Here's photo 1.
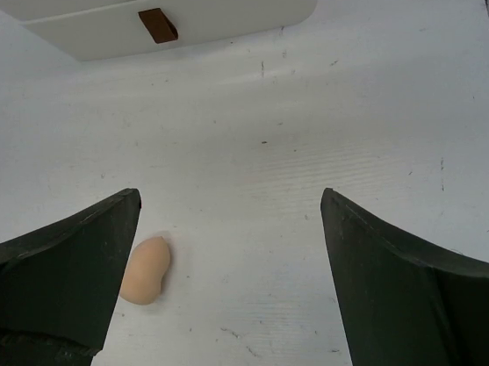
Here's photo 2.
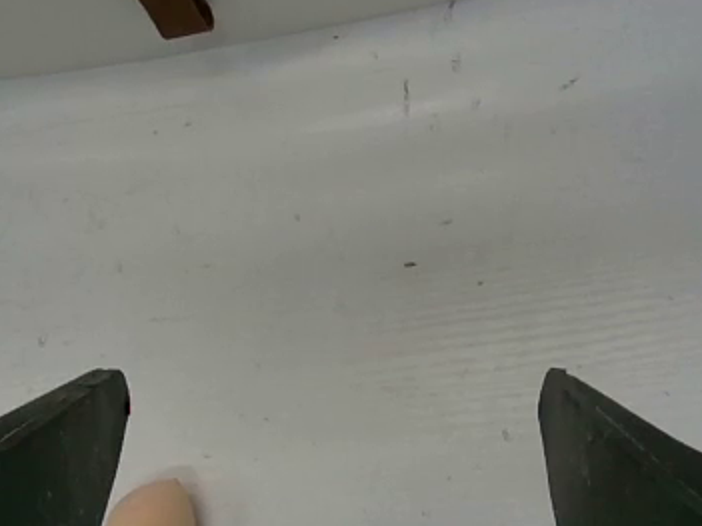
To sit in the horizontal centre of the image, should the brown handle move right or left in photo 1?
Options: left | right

right

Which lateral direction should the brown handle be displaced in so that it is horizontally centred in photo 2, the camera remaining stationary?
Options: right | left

right

